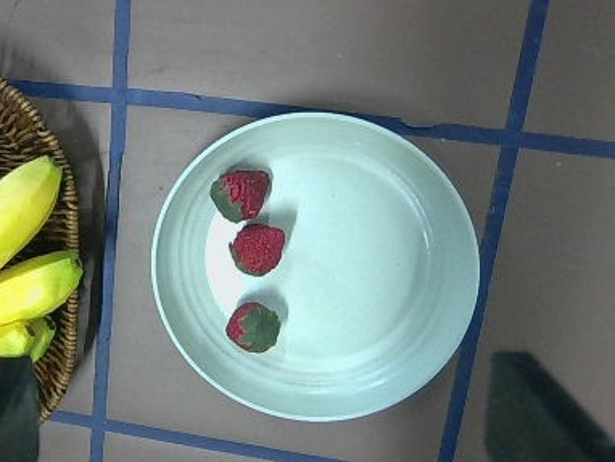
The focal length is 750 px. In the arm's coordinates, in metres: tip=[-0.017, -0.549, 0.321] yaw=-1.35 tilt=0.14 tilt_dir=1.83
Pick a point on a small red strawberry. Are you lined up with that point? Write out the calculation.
Small red strawberry: pixel (251, 327)
Spot straight below the gripper: (309, 146)
Error right in the image: about -0.033 m
Error up in the image: about -0.109 m
Image right, in the arm's axes = (cos(yaw), sin(yaw)) = (cos(-1.35), sin(-1.35)) = (0.219, -0.976)
Image up, in the arm's axes = (-sin(yaw), cos(yaw)) = (0.976, 0.219)
Move = error right * image right + error up * image up = -0.033 * (0.219, -0.976) + (-0.109) * (0.976, 0.219) = (-0.114, 0.008) m
New position = tip + move = (-0.017, -0.549) + (-0.114, 0.008) = (-0.131, -0.541) m
Distance to move = sqrt((-0.114)^2 + 0.008^2) = 0.114 m
Lined up (within 0.02 m)? 0.114 >= 0.02, so no
